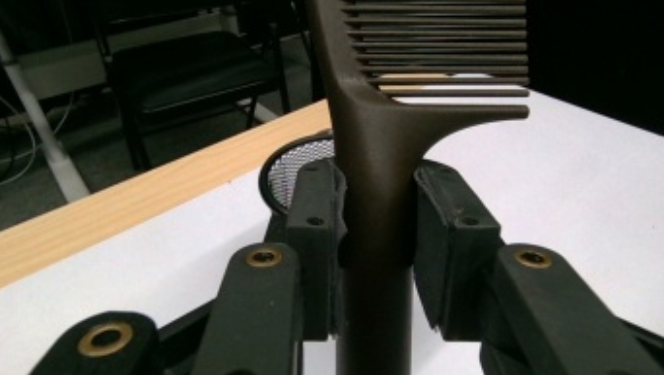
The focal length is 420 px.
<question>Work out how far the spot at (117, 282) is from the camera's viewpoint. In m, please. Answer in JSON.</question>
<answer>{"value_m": 0.30}</answer>
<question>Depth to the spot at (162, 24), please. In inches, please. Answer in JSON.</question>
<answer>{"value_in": 59}</answer>
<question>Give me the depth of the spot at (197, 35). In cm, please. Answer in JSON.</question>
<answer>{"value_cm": 131}</answer>
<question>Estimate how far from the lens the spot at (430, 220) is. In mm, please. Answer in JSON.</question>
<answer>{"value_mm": 87}</answer>
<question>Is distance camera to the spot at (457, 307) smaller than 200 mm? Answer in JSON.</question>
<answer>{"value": true}</answer>
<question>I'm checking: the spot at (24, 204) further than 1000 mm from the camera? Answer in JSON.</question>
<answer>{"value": true}</answer>
